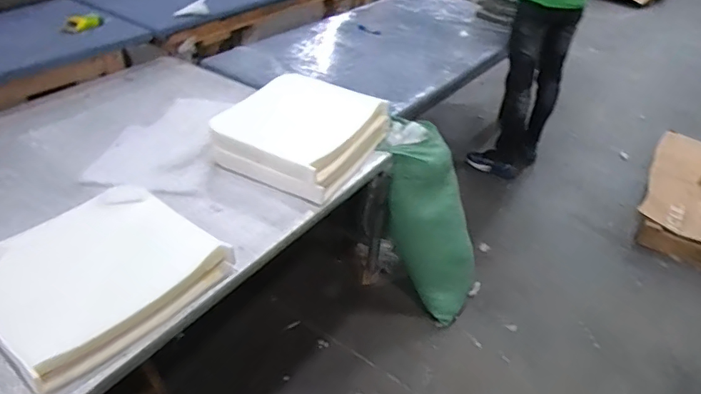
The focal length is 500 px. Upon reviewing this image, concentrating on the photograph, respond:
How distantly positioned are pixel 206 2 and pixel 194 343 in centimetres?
160.5

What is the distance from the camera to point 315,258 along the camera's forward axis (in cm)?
198.7

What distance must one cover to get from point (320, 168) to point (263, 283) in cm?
66.6

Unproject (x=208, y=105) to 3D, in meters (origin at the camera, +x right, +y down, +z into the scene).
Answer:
(-0.481, -0.307, 1.704)

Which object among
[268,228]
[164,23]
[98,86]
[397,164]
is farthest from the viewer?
[164,23]

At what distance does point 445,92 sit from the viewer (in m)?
2.126

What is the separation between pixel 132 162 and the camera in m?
1.477

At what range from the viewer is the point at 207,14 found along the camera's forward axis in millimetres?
2397

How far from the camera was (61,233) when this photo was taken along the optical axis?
122.7 centimetres

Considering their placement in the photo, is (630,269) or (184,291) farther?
(630,269)

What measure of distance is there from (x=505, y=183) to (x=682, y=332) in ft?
3.663

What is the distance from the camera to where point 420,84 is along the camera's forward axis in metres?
2.092

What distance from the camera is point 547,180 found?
2761mm

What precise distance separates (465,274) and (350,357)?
1.711ft

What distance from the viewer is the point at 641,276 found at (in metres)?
2.198

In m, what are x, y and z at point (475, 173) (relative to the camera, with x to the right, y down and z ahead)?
(0.704, -0.135, 2.854)

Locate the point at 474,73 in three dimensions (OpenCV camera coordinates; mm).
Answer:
(567, -564, 2314)

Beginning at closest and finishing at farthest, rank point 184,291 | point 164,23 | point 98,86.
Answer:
point 184,291, point 98,86, point 164,23

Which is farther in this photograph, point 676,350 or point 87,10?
point 87,10

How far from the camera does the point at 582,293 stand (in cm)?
210.1

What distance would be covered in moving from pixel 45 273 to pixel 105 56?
45.99 inches

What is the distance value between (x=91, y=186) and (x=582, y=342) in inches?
68.61

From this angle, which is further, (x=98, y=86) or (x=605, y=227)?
(x=605, y=227)
